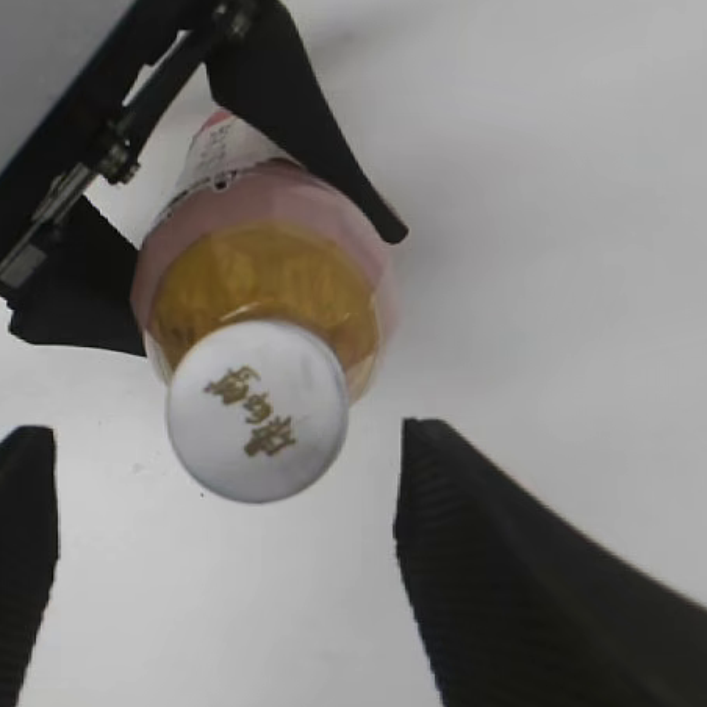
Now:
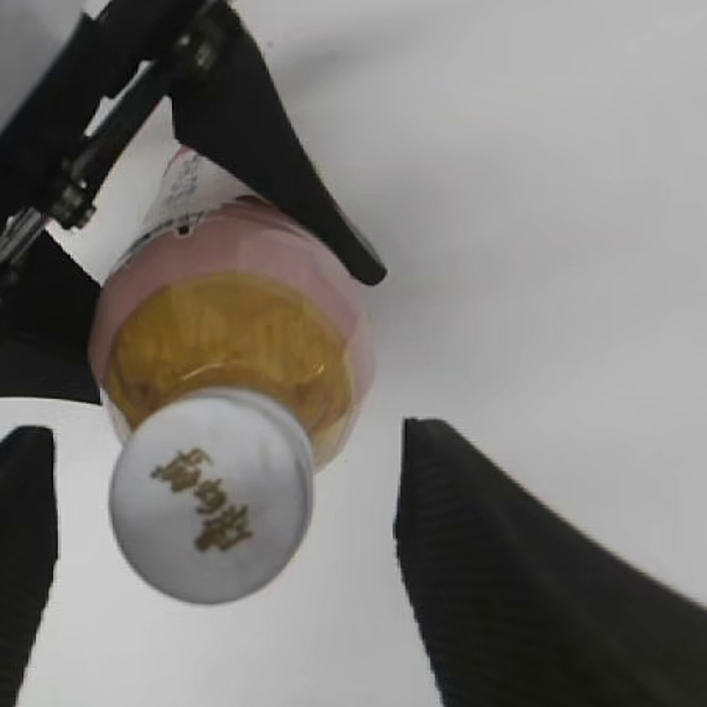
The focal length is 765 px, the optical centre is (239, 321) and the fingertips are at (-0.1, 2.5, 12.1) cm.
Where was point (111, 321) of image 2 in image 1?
[155, 268]
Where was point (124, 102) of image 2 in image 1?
[162, 68]
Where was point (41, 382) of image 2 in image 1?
[83, 333]
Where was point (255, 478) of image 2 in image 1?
[298, 392]
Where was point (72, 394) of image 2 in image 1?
[112, 345]
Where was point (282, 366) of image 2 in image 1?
[314, 308]
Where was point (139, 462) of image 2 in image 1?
[194, 379]
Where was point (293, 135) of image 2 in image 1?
[320, 94]
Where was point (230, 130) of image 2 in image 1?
[264, 96]
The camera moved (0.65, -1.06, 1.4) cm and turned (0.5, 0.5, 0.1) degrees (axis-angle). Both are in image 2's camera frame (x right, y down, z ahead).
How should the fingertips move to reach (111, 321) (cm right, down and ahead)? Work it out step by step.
Match in image 1: (155, 268)
Lens distortion: small
Without the rotation = (155, 268) rotated by (-0.5, -0.5, -0.1) degrees = (148, 275)
Disparity in y = 275 - 321 = -46 px
Pixels from centre = 275 - 321 = -46 px
Depth = (focal length * move down - pixels from centre * move ahead) / disparity = (765 * (-1.06) - (-46) * 1.4) / (-46) = (-810.9 - (-64.4)) / (-46) = -746.5 / (-46) = 16.2 cm
Right of the camera = (x - centre x) * depth / focal length = (111 - 239) * 16.2 / 765 = -2.7 cm
Down from the camera = (y - centre y) * depth / focal length = (321 - 321) * 16.2 / 765 = 0.0 cm
Offset = (right, down, depth) - fingertips = (-2.7, 0.0, 16.2) - (-0.1, 2.5, 12.1) = (-2.6, -2.5, 4.1) cm
Between the fingers? no
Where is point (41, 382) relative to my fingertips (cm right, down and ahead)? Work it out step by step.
Match in image 1: (83, 333)
Lens distortion: small
Without the rotation = (83, 333) rotated by (-0.5, -0.5, -0.1) degrees = (76, 340)
Disparity in y = 340 - 382 = -42 px
Pixels from centre = 340 - 321 = 19 px
Depth = (focal length * move down - pixels from centre * move ahead) / disparity = (765 * (-1.06) - 19 * 1.4) / (-42) = (-810.9 - 26.6) / (-42) = -837.5 / (-42) = 19.9 cm
Right of the camera = (x - centre x) * depth / focal length = (41 - 239) * 19.9 / 765 = -5.2 cm
Down from the camera = (y - centre y) * depth / focal length = (382 - 321) * 19.9 / 765 = 1.6 cm
Offset = (right, down, depth) - fingertips = (-5.2, 1.6, 19.9) - (-0.1, 2.5, 12.1) = (-5.1, -0.9, 7.8) cm
Between the fingers? no
